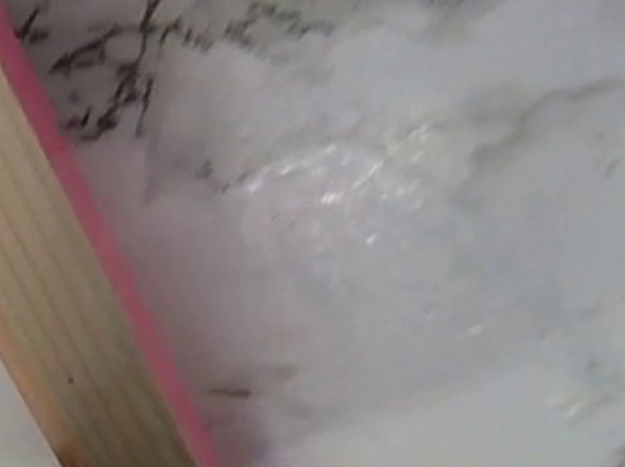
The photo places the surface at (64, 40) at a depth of 0.13 meters.
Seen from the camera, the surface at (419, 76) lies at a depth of 0.15 meters.
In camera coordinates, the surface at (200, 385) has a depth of 0.15 meters.
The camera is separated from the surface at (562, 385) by 0.17 meters.
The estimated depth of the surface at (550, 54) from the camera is 0.15 meters.
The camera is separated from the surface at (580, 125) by 0.15 meters.
